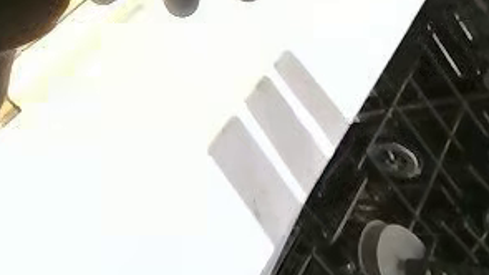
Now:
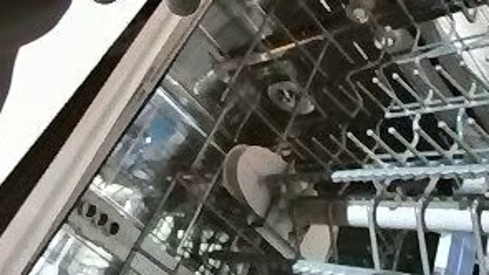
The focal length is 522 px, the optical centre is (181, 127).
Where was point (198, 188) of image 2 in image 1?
[329, 262]
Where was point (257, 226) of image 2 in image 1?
out of view
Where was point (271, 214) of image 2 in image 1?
out of view
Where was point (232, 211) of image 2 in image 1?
out of view
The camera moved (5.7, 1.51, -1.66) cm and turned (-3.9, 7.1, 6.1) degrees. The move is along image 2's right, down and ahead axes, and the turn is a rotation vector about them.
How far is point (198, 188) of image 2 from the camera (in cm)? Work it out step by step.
Same point in image 1: (329, 262)
Lens distortion: small
With the camera's turn undone = (329, 262) rotated by (3.9, -7.1, -6.1) degrees = (271, 209)
Disparity in x = 271 - 198 = 73 px
Pixels from centre = 271 - 181 = 90 px
Depth = (focal length * move right - pixels from centre * move ahead) / disparity = (522 * 5.7 - 90 * (-1.66)) / 73 = (2975.4 - (-149.4)) / 73 = 3124.8 / 73 = 42.8 cm
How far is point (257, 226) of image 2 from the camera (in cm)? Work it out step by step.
Same point in image 1: out of view, so can't triangulate
Depth ~ 45.0 cm
